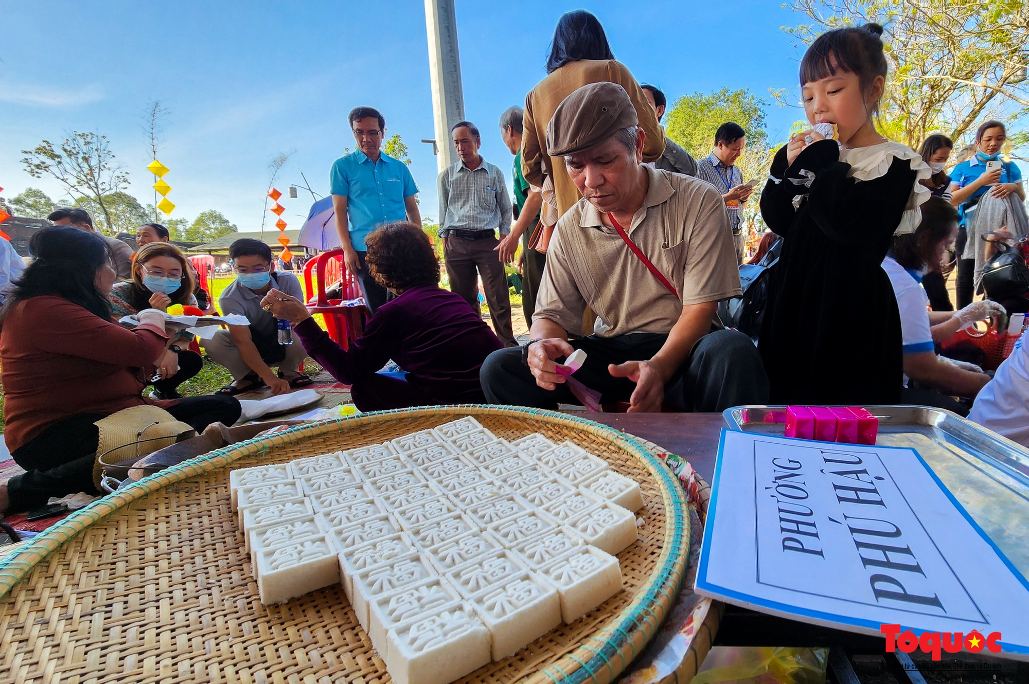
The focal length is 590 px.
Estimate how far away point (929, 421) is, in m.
0.961
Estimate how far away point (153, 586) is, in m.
0.783
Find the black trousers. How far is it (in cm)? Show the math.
Pixel: (685, 392)
Endpoints: (479, 375), (763, 369)
Apparent size = √((763 − 479)² + (375 − 369)²) = 284 px
True size ≈ 73.3 cm
Distance from the camera = focal length × true size ÷ apparent size = 590 × 73.3 ÷ 284 = 152.3 cm
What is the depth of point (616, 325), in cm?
171.3
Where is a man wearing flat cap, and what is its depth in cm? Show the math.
Pixel: (630, 280)
Endpoints: (602, 82), (648, 409)
Apparent size = √((648 − 602)² + (409 − 82)²) = 330 px
True size ≈ 89.2 cm
Distance from the camera = focal length × true size ÷ apparent size = 590 × 89.2 ÷ 330 = 159.5 cm
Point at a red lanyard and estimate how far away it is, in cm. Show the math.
Pixel: (643, 257)
Endpoints: (607, 215), (678, 297)
Apparent size = √((678 − 607)² + (297 − 215)²) = 108 px
True size ≈ 29.7 cm
Distance from the camera = focal length × true size ÷ apparent size = 590 × 29.7 ÷ 108 = 162.2 cm
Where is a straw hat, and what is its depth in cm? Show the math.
Pixel: (135, 435)
Endpoints: (96, 450), (186, 423)
Apparent size = √((186 − 96)² + (450 − 423)²) = 94 px
True size ≈ 30.4 cm
Distance from the camera = focal length × true size ÷ apparent size = 590 × 30.4 ÷ 94 = 190.8 cm
